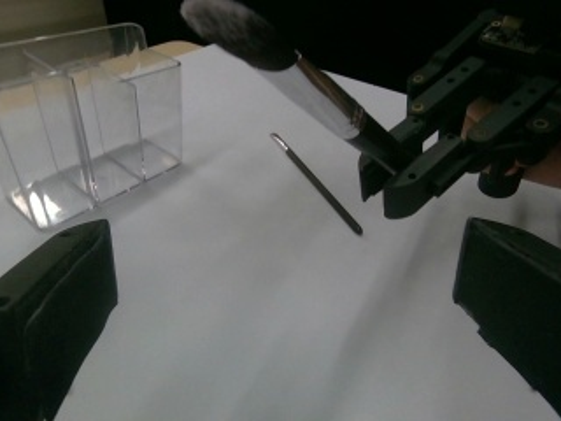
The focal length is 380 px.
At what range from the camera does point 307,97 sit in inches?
4.19

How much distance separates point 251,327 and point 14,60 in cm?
21.9

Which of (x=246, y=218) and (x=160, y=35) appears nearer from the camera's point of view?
(x=246, y=218)

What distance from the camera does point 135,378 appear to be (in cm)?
17.7

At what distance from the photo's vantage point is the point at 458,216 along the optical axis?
315 mm

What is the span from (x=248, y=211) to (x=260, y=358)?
4.60 inches

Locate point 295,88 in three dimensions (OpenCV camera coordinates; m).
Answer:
(0.004, -0.033, 0.102)

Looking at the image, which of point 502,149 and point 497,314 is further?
point 502,149

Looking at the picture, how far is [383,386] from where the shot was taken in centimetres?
19.5

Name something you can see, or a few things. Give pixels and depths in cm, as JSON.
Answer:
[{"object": "thin dark stick", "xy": [316, 183], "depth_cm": 31.9}]

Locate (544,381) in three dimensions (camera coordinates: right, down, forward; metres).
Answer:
(0.047, 0.031, 0.072)

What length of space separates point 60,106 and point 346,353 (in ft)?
0.692

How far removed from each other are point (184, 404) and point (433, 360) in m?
0.133

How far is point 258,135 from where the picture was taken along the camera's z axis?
1.224ft

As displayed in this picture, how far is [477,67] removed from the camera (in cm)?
19.5

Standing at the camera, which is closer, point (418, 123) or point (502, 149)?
point (502, 149)

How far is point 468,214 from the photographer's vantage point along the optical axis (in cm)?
31.9

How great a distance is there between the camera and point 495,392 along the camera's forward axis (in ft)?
0.667
